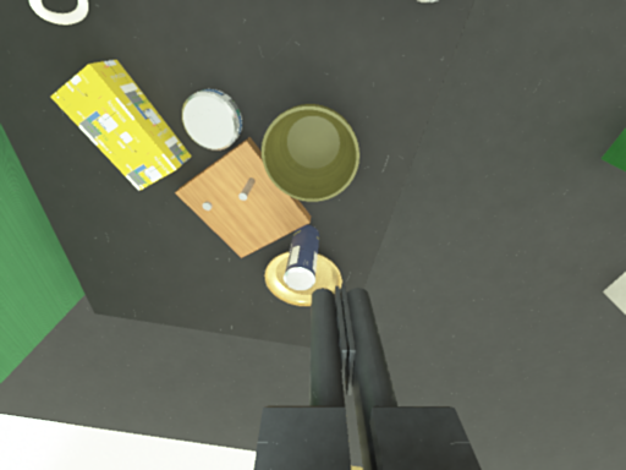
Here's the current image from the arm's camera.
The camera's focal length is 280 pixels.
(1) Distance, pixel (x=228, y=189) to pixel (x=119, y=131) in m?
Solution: 0.177 m
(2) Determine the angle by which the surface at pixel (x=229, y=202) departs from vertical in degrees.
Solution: 90 deg
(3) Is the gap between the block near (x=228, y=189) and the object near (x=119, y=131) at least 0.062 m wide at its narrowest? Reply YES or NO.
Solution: NO
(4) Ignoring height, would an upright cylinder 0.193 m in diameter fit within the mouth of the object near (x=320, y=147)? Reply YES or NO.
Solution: NO
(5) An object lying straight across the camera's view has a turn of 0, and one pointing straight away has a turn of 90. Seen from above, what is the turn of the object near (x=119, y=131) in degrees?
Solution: 62 deg
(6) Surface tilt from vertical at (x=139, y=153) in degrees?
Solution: 90 deg
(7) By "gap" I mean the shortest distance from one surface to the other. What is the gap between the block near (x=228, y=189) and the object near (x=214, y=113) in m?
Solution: 0.010 m
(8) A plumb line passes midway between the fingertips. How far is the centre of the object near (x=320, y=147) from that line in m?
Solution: 0.071 m
